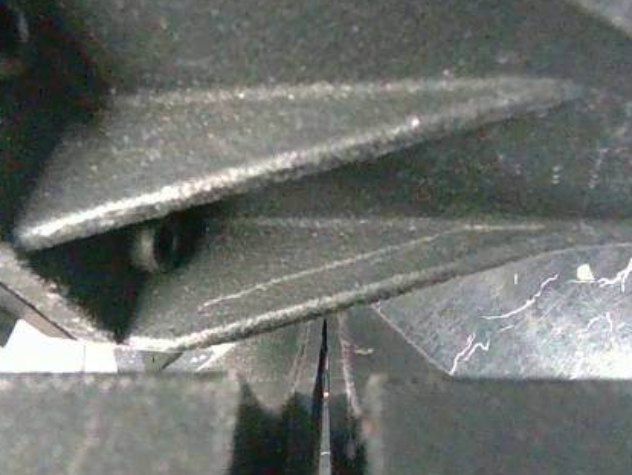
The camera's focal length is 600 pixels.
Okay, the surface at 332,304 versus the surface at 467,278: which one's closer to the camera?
the surface at 332,304
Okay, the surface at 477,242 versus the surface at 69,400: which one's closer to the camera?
the surface at 69,400
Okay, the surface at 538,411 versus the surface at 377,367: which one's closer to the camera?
the surface at 538,411
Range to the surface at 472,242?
2.6 inches
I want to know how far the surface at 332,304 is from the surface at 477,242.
0.7 inches
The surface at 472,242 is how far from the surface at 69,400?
1.8 inches
